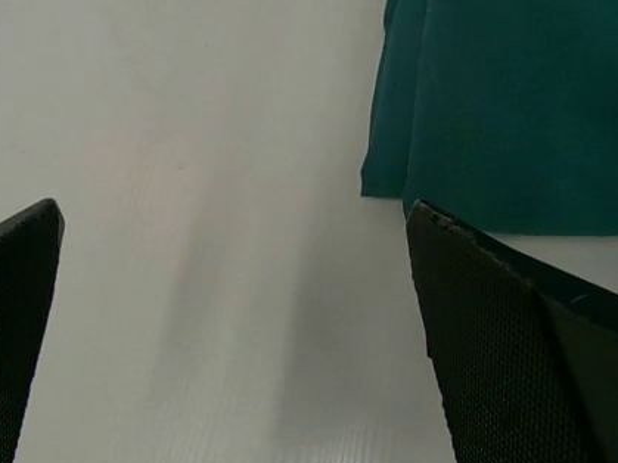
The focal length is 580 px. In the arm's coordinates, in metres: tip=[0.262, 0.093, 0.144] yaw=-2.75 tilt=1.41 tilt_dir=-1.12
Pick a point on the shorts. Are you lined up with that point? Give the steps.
Shorts: pixel (534, 12)
Spot straight below the gripper: (333, 359)
Offset right in the picture ≈ 0.106 m
Offset up in the picture ≈ 0.118 m
Picture right, in the arm's axes = (cos(yaw), sin(yaw)) = (cos(-2.75), sin(-2.75)) = (-0.924, -0.382)
Picture up, in the arm's axes = (-sin(yaw), cos(yaw)) = (0.382, -0.924)
Move = offset right × picture right + offset up × picture up = 0.106 × (-0.924, -0.382) + 0.118 × (0.382, -0.924) = (-0.053, -0.150) m
New position = tip + move = (0.262, 0.093) + (-0.053, -0.150) = (0.209, -0.057) m
Length of the move = √((-0.053)² + (-0.150)²) = 0.159 m
Lined up (within 0.02 m)? 0.159 ≥ 0.02, so no
